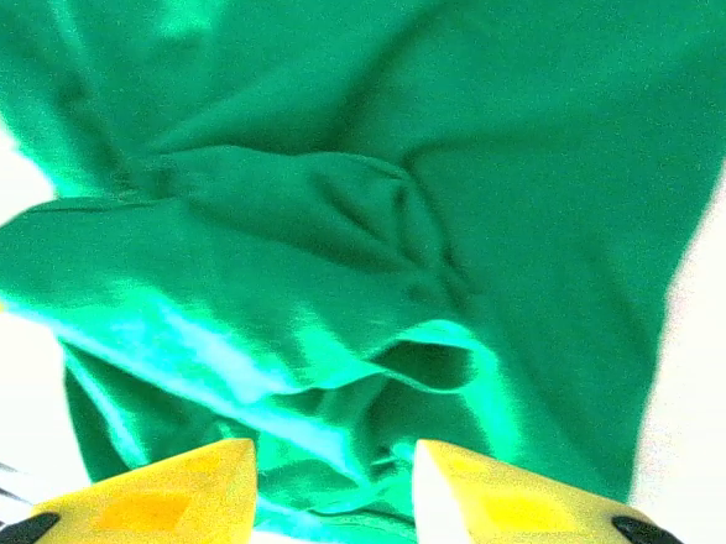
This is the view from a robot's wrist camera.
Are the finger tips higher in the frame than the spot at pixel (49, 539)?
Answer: yep
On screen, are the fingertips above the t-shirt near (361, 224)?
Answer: nope
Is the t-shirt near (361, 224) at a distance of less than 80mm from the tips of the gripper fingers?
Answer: nope
